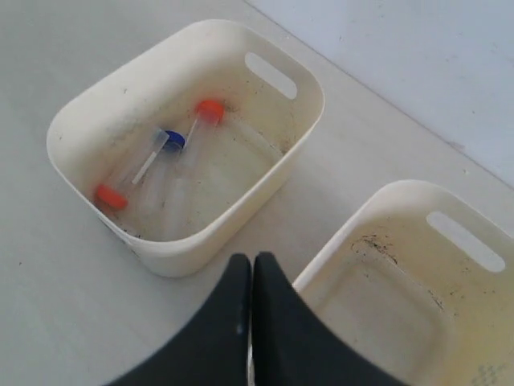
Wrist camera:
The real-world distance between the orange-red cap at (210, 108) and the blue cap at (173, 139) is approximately 7.3 cm.
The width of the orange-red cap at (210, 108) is 3.8 cm.
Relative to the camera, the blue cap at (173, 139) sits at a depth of 48.1 cm.
